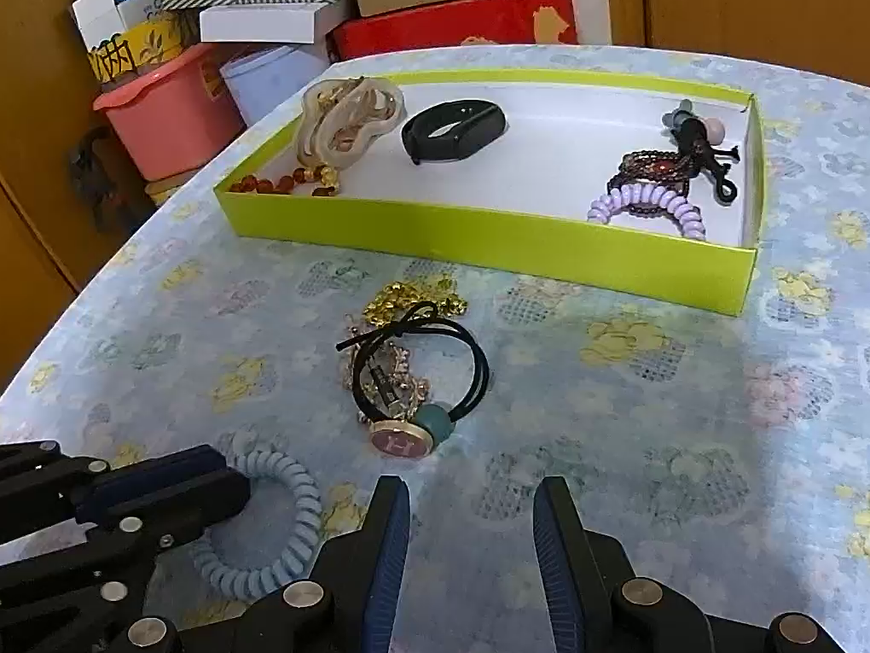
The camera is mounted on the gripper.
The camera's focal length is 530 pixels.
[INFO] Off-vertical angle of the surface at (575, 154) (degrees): 90
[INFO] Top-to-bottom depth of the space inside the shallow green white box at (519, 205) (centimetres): 3.0
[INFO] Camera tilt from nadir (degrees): 45
